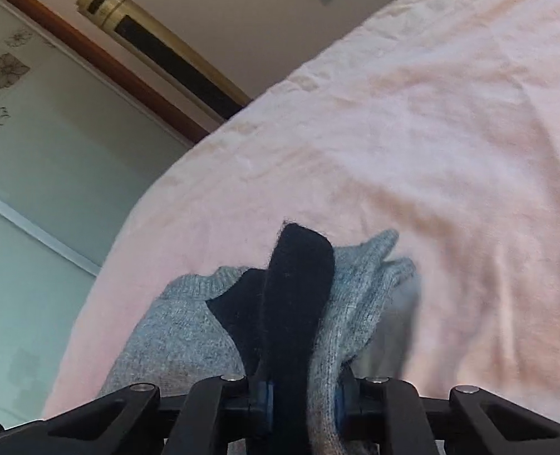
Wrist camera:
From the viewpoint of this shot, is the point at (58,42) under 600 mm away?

No

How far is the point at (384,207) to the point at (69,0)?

About 1528 mm

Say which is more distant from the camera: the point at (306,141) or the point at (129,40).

The point at (129,40)

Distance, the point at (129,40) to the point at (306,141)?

About 990 mm

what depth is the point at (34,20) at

About 1238 mm

